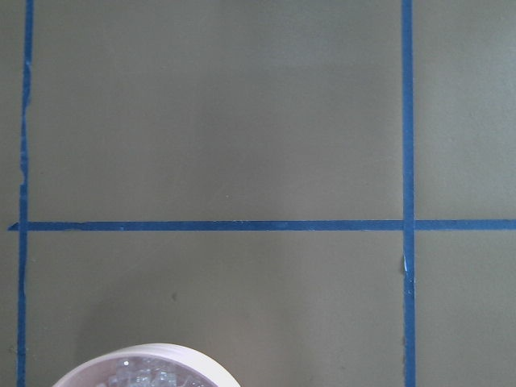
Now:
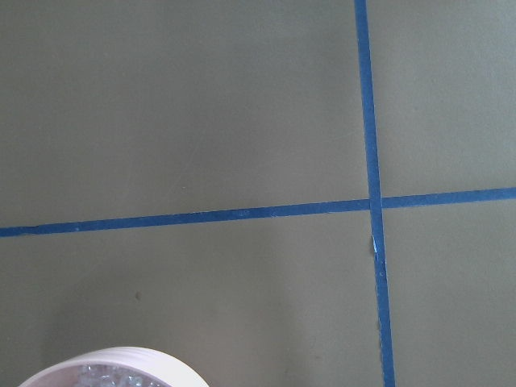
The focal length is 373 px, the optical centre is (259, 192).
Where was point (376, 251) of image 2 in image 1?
[406, 270]
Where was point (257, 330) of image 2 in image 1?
[287, 338]
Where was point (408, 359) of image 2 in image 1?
[430, 375]
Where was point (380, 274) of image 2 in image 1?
[409, 292]
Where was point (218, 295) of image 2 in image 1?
[252, 301]
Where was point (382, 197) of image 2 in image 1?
[415, 219]
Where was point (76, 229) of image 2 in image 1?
[121, 228]
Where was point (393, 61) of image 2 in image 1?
[433, 93]
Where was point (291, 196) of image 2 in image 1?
[329, 212]
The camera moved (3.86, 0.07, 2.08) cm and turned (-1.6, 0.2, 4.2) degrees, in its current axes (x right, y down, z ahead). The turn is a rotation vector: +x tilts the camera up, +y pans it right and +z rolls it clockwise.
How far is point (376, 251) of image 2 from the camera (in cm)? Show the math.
Same point in image 1: (406, 270)
Lens distortion: small
With the camera's turn undone = (406, 270) rotated by (1.6, -0.2, -4.2) degrees = (409, 248)
Shift in x = 409 - 376 = 33 px
Pixels from centre = 409 - 259 = 150 px
Depth = (focal length × move right - pixels from centre × move ahead) / shift = (373 × 3.86 - 150 × 2.08) / 33 = (1439.78 - 312) / 33 = 1127.78 / 33 = 34.2 cm
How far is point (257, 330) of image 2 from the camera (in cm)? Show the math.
Same point in image 1: (287, 338)
Lens distortion: small
With the camera's turn undone = (287, 338) rotated by (1.6, -0.2, -4.2) degrees = (296, 324)
Shift in x = 296 - 257 = 39 px
Pixels from centre = 296 - 259 = 37 px
Depth = (focal length × move right - pixels from centre × move ahead) / shift = (373 × 3.86 - 37 × 2.08) / 39 = (1439.78 - 76.96) / 39 = 1362.82 / 39 = 34.9 cm
